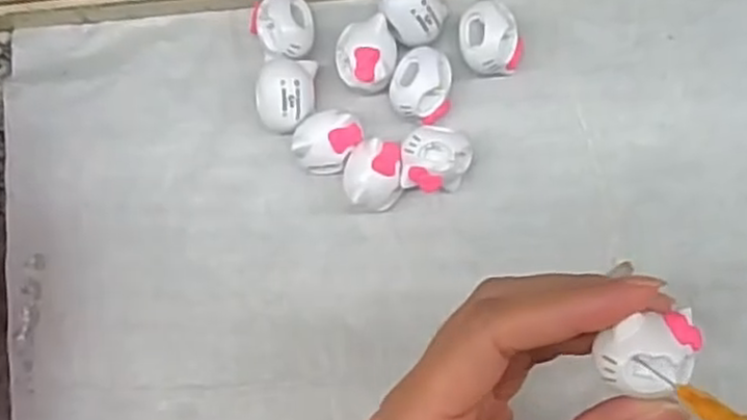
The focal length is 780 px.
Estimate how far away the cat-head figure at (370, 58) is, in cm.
27.9
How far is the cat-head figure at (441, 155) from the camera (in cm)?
27.4
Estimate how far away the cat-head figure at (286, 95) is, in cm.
28.2
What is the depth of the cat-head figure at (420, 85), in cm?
27.9
